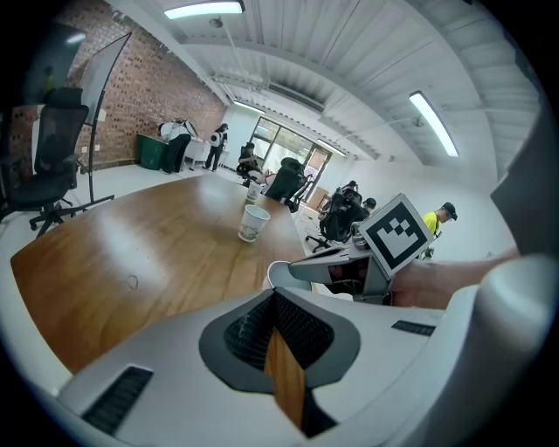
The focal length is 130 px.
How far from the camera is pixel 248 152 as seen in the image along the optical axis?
2924 millimetres

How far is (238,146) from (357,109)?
4277 millimetres

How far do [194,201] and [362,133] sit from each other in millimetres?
4397

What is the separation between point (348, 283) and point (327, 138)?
5.747 metres

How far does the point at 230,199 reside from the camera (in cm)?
58.0

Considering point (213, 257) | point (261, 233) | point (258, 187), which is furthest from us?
point (258, 187)

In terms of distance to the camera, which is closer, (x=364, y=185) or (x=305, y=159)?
(x=364, y=185)

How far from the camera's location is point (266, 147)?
483.8cm

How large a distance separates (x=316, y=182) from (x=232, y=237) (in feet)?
17.725

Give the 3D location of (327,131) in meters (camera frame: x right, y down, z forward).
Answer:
(1.825, -3.009, 3.897)

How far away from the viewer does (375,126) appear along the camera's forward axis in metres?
2.240

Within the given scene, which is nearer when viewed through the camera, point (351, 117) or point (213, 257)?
point (213, 257)

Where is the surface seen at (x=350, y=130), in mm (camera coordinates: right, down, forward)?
(2236, -2604, 3165)

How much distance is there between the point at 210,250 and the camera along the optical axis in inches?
10.87

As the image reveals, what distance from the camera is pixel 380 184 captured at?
3186 millimetres

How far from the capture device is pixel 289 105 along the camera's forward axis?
9.048 feet

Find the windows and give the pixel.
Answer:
(285,147)

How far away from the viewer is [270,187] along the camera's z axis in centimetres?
153.9
